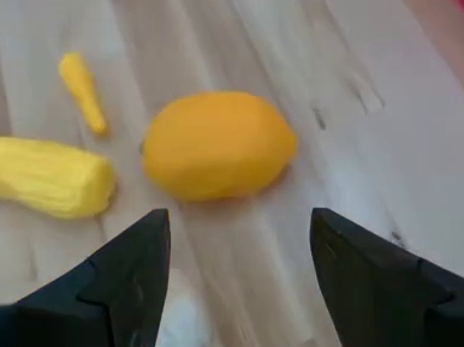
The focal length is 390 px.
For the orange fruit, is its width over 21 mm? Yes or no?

yes

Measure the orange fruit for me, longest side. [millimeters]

75 mm

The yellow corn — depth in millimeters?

201 mm

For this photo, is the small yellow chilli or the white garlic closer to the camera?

the white garlic

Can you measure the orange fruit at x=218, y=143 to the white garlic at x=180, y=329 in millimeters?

82 mm

